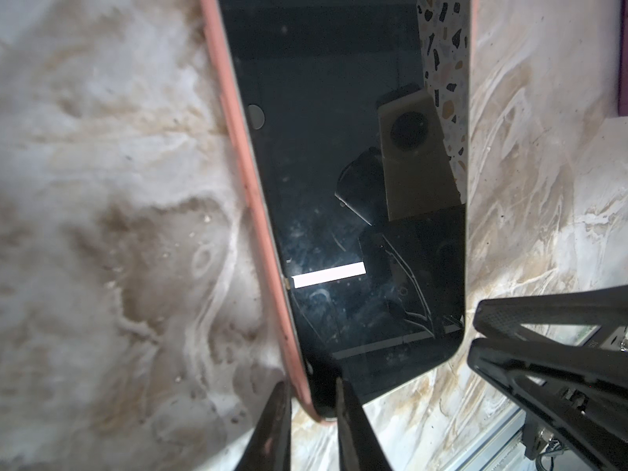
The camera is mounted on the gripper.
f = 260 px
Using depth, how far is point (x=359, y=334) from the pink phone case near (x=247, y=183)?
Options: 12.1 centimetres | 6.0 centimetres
6.0 centimetres

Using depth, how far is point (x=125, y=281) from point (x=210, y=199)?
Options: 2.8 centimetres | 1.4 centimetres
2.8 centimetres

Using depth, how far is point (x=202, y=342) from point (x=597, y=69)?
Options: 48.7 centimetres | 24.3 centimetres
24.3 centimetres

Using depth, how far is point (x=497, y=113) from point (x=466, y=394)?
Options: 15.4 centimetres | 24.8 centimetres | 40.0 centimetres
15.4 centimetres

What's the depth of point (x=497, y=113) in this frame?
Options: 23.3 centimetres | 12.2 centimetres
12.2 centimetres

